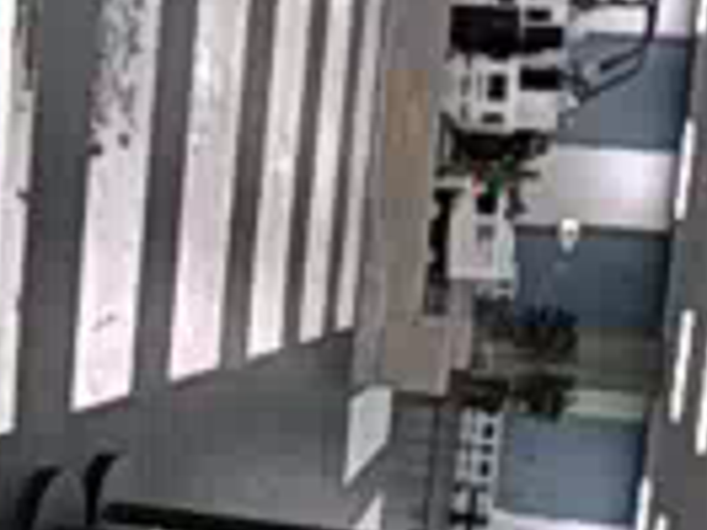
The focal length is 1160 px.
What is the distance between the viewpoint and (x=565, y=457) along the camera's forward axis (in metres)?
12.08

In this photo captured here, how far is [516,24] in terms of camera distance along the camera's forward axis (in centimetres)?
956.6

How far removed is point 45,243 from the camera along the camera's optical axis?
100.24 inches

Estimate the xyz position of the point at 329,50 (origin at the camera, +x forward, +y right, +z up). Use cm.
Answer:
(535.5, -12.7, 96.0)

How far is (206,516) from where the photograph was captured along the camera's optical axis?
2.73 metres

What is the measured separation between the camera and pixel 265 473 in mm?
4859

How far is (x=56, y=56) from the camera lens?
98.94 inches

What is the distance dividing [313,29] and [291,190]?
2.262 ft

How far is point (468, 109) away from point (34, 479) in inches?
292.54

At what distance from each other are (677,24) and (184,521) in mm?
10238

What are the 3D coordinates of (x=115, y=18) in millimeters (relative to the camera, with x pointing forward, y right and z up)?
(2836, -587, 597)

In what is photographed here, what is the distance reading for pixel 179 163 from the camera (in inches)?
133.56

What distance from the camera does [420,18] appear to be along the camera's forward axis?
7557mm

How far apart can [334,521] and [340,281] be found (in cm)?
147.7

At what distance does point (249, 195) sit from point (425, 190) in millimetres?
3623

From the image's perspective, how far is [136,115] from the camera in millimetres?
3028

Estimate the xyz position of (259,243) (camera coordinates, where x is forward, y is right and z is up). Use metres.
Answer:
(4.413, -0.367, 0.076)
